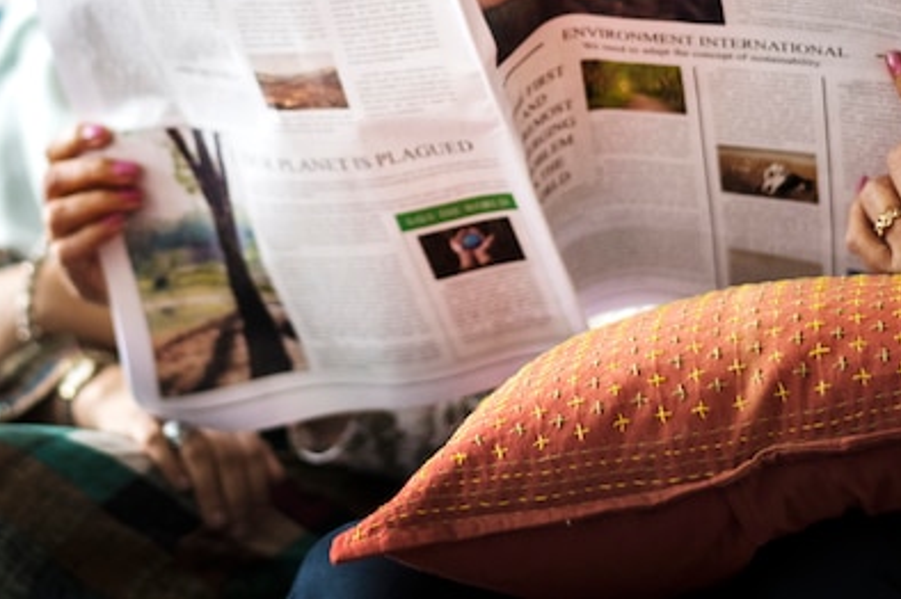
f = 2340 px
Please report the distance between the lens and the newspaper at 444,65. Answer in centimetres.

133.0

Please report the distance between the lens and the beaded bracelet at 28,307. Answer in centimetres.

160.8

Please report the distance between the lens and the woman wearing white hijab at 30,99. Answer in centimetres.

184.6

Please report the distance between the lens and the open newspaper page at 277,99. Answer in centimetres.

138.0

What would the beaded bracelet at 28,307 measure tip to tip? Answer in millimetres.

58

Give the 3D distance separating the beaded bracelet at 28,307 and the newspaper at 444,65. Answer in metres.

0.436

